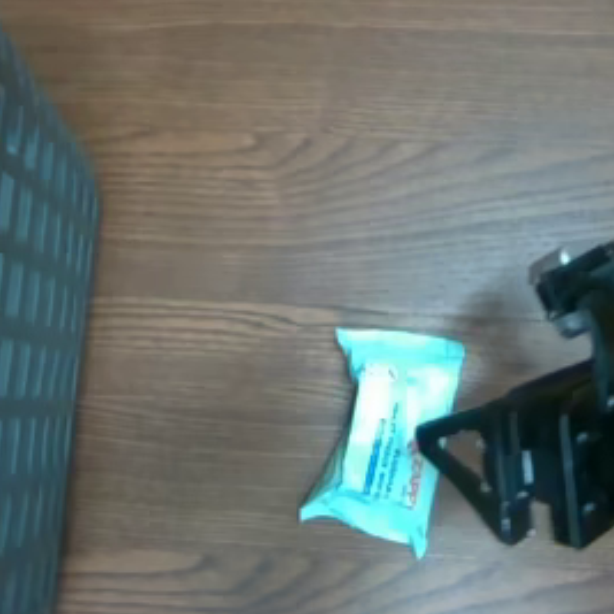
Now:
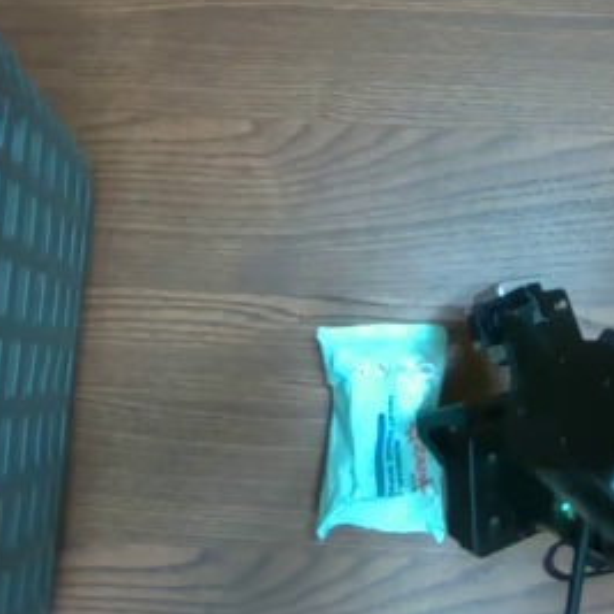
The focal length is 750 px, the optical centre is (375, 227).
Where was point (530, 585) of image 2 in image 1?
[528, 590]
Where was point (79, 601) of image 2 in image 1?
[81, 606]
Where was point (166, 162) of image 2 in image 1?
[171, 174]
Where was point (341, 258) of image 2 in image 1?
[341, 268]
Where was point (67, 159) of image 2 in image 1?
[76, 170]
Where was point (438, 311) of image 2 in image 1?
[437, 320]
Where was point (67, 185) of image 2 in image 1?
[76, 194]
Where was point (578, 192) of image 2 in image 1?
[572, 203]
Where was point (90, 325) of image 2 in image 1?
[96, 333]
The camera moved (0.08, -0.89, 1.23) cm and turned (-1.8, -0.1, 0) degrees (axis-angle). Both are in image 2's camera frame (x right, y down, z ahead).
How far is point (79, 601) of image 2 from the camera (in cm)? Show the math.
In image 1: (81, 606)
Lens distortion: small
Without the rotation = (81, 606) rotated by (1.8, 0.1, 0) degrees = (87, 577)
Shift in y = 577 − 601 = -24 px
Pixels from centre = 577 − 227 = 350 px
Depth = (focal length × move down − pixels from centre × move ahead) ÷ shift = (750 × (-0.89) − 350 × 1.23) ÷ (-24) = (-667.5 − 430.5) ÷ (-24) = -1098 ÷ (-24) = 45.8 cm
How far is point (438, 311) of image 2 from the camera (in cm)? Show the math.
In image 1: (437, 320)
Lens distortion: small
Without the rotation = (437, 320) rotated by (1.8, 0.1, 0) degrees = (438, 296)
Shift in y = 296 − 311 = -15 px
Pixels from centre = 296 − 227 = 69 px
Depth = (focal length × move down − pixels from centre × move ahead) ÷ shift = (750 × (-0.89) − 69 × 1.23) ÷ (-15) = (-667.5 − 84.87) ÷ (-15) = -752.37 ÷ (-15) = 50.2 cm
